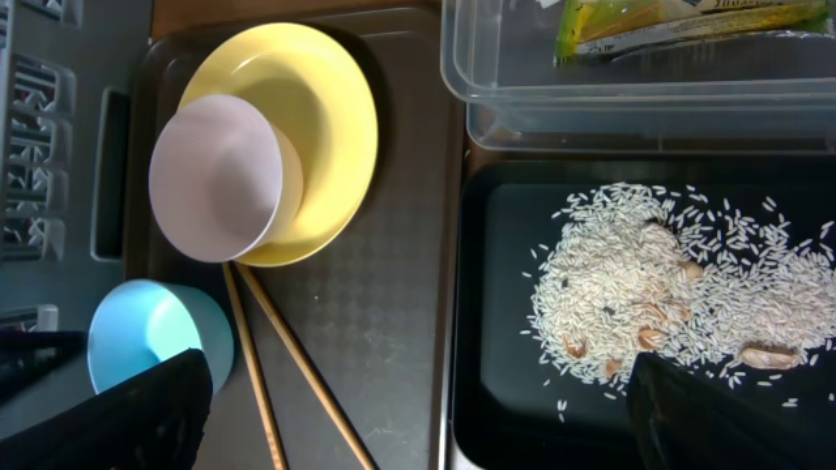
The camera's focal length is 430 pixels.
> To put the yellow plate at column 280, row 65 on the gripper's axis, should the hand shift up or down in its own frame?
Move up.
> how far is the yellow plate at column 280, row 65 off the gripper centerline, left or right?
109 millimetres to the left, roughly.
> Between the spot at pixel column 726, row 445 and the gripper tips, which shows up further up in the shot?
In the shot, the gripper tips appear further up.
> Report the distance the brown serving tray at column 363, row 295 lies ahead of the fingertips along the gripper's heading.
I'd say 198 millimetres.
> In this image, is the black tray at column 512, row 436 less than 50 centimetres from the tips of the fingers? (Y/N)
Y
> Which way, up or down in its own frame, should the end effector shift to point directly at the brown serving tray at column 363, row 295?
It's down.
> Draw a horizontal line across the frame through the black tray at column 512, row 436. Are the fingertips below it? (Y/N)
N.
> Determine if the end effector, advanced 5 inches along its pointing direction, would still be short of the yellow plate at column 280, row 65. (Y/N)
Y
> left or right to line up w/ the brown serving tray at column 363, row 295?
That's left.
